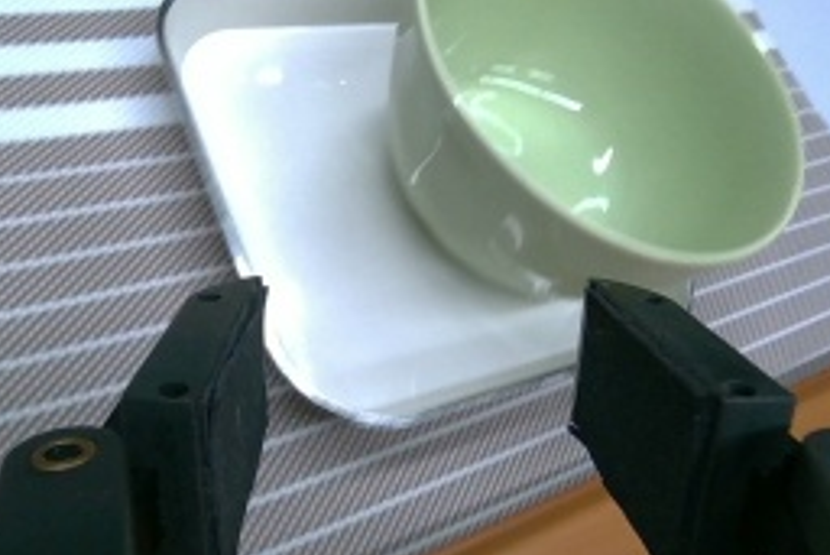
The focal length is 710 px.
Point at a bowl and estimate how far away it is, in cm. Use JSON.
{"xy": [598, 131], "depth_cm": 24.6}
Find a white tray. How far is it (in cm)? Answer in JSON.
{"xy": [397, 339], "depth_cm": 20.4}
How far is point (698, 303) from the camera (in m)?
0.254
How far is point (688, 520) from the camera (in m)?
0.080
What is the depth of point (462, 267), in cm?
22.2
